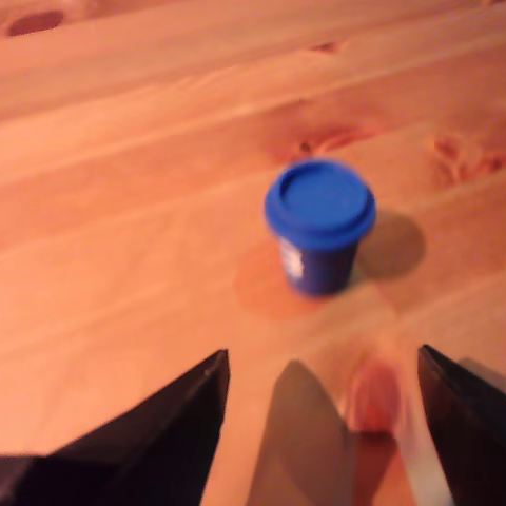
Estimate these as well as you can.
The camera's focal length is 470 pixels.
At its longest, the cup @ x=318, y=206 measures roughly 49 millimeters.
